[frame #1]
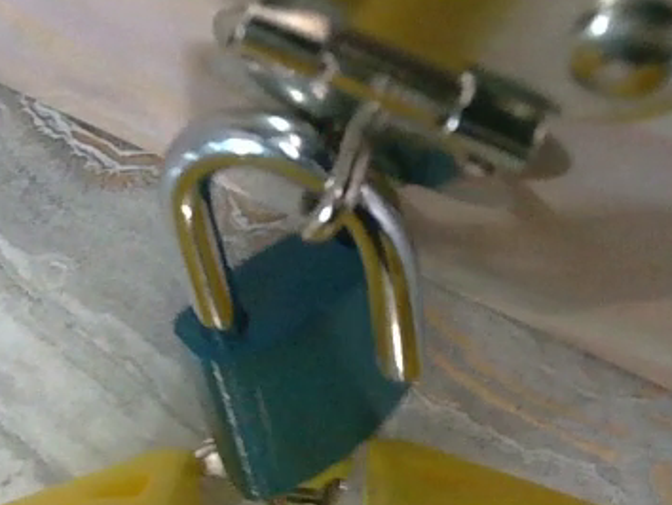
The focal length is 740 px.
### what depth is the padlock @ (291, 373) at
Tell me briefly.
Depth: 3.1 inches.

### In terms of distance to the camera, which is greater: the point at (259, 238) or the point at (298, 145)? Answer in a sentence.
My answer is the point at (259, 238).

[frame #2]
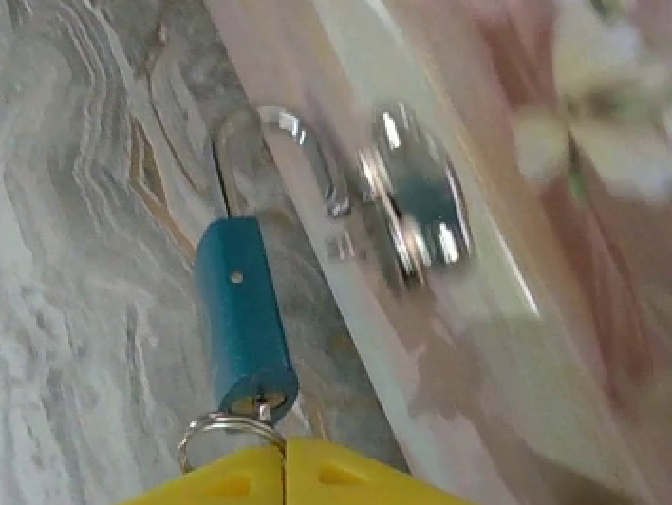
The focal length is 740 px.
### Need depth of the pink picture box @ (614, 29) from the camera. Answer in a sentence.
The pink picture box @ (614, 29) sits about 3.7 inches away.

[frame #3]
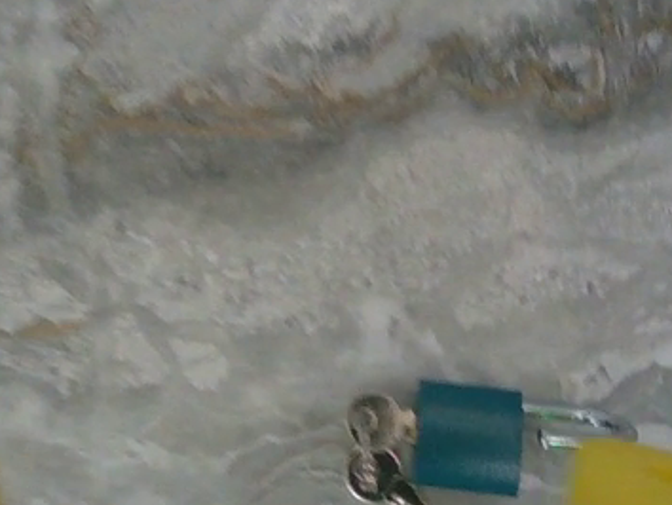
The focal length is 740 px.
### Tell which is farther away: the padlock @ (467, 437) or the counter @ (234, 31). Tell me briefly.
The counter, by depth.

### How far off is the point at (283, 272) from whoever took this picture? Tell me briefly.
7.7 inches, roughly.

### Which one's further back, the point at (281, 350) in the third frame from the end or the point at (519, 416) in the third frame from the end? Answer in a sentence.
The point at (519, 416) in the third frame from the end sits farther back.

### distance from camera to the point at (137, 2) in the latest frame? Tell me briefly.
8.2 inches, roughly.

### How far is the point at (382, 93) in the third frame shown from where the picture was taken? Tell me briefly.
About 8.0 inches from the camera.

